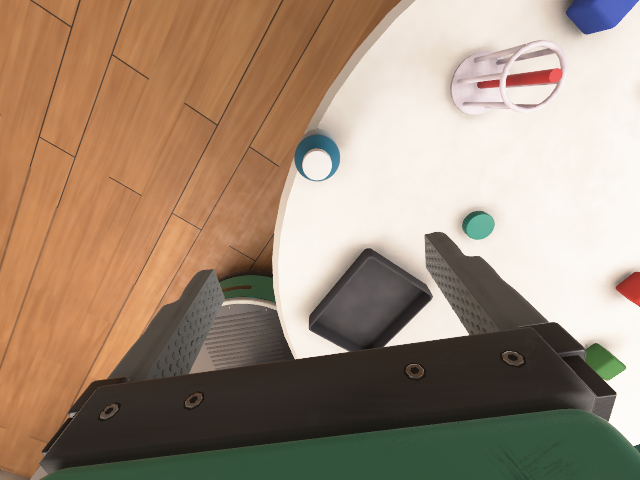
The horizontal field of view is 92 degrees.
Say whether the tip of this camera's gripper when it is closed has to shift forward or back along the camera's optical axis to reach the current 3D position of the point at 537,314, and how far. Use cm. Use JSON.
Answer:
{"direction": "back", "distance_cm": 7.2}

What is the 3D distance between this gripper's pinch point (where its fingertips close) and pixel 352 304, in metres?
0.410

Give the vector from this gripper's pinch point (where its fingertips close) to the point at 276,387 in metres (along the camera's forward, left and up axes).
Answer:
(-0.095, 0.010, -0.019)

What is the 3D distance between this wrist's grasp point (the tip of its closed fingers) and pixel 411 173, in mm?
351

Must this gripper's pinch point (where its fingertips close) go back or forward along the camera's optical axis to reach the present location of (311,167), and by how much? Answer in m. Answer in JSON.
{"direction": "forward", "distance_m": 0.166}

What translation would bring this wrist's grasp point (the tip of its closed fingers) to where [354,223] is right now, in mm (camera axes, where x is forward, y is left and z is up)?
(334, -56, 42)

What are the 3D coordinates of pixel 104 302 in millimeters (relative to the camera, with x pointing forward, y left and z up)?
(1427, 1003, -291)

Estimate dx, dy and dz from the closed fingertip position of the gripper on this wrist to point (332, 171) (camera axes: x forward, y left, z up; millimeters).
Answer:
(203, -15, 97)

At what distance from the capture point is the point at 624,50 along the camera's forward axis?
39.9 centimetres

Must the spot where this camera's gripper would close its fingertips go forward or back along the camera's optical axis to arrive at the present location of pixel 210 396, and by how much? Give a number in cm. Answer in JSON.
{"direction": "back", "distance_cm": 9.3}

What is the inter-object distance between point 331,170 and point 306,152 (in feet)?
0.121

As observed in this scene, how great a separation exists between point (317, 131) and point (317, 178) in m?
0.092

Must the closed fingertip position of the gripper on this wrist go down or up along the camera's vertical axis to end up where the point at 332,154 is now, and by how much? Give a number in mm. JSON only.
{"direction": "up", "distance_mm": 114}

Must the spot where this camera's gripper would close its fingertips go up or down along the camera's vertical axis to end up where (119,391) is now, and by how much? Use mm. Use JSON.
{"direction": "down", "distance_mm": 23}

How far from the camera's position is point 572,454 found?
0.155ft

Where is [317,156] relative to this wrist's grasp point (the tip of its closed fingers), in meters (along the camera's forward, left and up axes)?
(0.161, 0.003, 0.103)

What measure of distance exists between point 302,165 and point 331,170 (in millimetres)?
48

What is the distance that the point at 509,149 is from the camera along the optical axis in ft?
1.478

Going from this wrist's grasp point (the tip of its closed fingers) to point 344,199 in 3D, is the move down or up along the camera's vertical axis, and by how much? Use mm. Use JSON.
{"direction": "up", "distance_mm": 78}

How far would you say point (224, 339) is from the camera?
1.172 m
